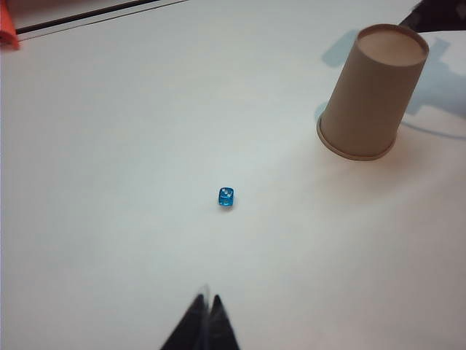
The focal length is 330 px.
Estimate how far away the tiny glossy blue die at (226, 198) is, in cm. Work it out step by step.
Physical size ≈ 1.5 cm
Opposite edges: (226, 187), (226, 205)
Size in pixels = 205 - 187 = 18 px
Distance from the camera = focal length · physical size / size in pixels = 330 · 1.5 / 18 = 27.5 cm
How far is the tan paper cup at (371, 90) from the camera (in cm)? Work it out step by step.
Physical size ≈ 5.7 cm
Opposite edges: (340, 76), (406, 106)
Size in pixels = √((406 - 340)² + (106 - 76)²) = 72 px
Distance from the camera = focal length · physical size / size in pixels = 330 · 5.7 / 72 = 26.1 cm
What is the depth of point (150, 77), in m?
0.363
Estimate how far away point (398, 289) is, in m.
0.234
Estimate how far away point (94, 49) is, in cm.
39.0
